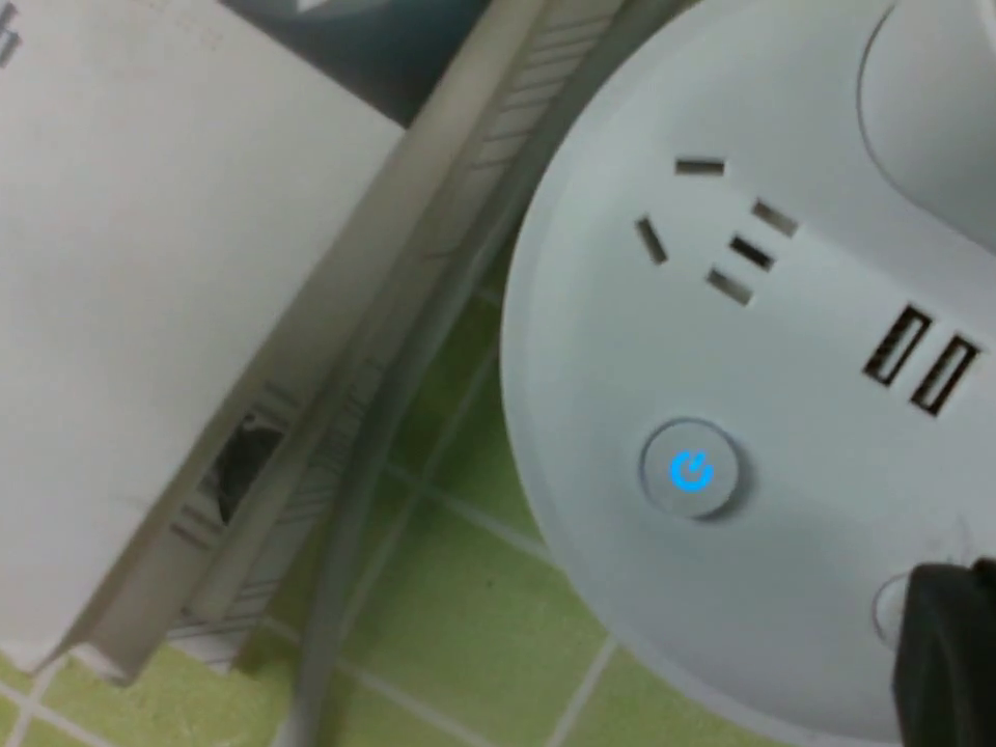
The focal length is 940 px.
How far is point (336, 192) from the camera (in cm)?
14.0
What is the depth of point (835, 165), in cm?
14.5
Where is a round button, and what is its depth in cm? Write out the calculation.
Pixel: (691, 463)
Endpoints: (641, 468), (738, 468)
Span in pixels = 738 − 641 = 97 px
Physical span ≈ 1.5 cm
Distance from the camera = focal length × physical span ÷ span in pixels = 940 × 1.5 ÷ 97 = 14.5 cm
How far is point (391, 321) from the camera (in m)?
0.169
